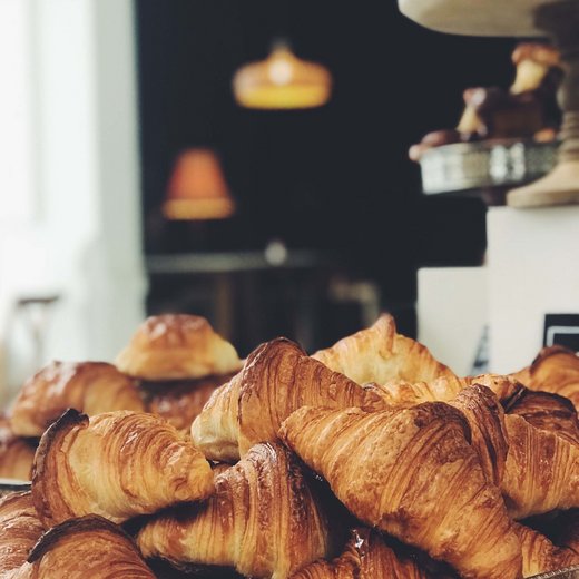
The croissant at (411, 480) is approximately 8 cm in width.
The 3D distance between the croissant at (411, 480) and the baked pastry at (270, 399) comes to 11 cm.
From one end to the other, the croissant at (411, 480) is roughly 14 cm.
